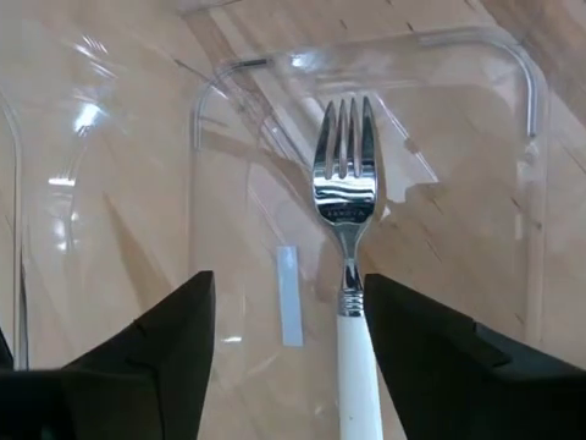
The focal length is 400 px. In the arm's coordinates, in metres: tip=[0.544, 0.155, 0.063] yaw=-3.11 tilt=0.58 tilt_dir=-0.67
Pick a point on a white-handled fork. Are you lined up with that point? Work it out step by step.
White-handled fork: pixel (350, 262)
Spot straight below the gripper: (350, 266)
Offset right in the picture ≈ 0.000 m
Offset up in the picture ≈ 0.002 m
Picture right, in the arm's axes = (cos(yaw), sin(yaw)) = (cos(-3.11), sin(-3.11)) = (-1.000, -0.032)
Picture up, in the arm's axes = (-sin(yaw), cos(yaw)) = (0.032, -1.000)
Move = offset right × picture right + offset up × picture up = 0.000 × (-1.000, -0.032) + 0.002 × (0.032, -1.000) = (0.000, -0.002) m
New position = tip + move = (0.544, 0.155) + (0.000, -0.002) = (0.544, 0.153) m
Length of the move = √(0.000² + (-0.002)²) = 0.002 m
Lined up (within 0.02 m)? 0.002 < 0.02, so yes
